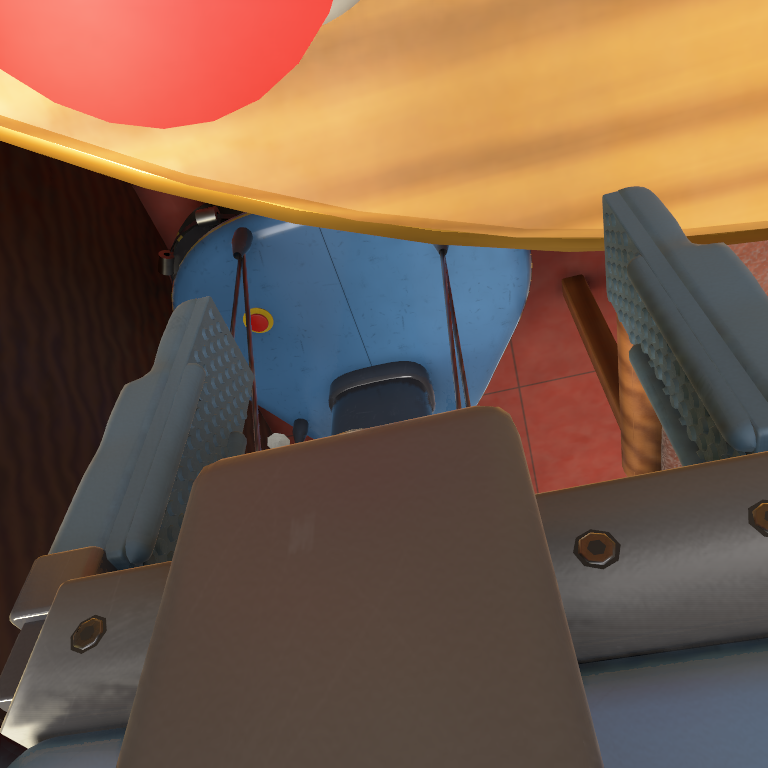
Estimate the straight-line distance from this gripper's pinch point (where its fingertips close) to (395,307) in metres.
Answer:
0.821

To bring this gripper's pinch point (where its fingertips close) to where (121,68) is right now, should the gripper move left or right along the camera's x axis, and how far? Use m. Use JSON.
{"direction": "left", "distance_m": 0.033}

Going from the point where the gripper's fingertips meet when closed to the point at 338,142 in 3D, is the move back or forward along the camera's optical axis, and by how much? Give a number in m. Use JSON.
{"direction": "forward", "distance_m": 0.115}

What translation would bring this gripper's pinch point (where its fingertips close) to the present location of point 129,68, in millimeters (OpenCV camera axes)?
(-32, -9, -93)

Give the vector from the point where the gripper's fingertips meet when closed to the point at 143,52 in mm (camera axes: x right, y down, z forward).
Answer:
(-30, -10, -95)

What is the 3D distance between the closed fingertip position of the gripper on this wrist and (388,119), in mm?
142

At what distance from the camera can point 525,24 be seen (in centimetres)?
24.3

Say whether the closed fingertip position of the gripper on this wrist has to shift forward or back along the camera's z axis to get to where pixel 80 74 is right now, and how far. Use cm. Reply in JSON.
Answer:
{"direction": "back", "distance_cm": 9.3}

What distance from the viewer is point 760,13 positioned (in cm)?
24.2

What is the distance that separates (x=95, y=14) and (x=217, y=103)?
0.013 metres

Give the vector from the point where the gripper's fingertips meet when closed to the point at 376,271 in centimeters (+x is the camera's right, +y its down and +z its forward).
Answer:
(-1.8, -14.5, 77.2)

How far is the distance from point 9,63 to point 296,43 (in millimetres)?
30

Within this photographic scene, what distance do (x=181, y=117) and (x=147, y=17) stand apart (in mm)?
11

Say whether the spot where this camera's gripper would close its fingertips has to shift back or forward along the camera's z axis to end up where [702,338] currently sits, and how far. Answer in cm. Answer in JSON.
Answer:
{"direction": "back", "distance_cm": 5.8}

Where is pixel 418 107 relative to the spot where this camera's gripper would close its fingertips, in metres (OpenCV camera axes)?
(0.008, -0.094, 0.106)

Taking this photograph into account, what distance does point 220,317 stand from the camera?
0.519 ft

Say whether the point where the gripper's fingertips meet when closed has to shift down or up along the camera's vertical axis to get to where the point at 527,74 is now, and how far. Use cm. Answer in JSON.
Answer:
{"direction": "up", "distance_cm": 10.4}

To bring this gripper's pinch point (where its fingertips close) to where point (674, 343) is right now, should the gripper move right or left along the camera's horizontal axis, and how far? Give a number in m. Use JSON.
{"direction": "right", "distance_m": 0.041}

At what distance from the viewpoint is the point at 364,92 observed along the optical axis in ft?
0.849

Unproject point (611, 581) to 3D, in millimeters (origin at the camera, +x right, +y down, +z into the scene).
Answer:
(23, 20, 63)
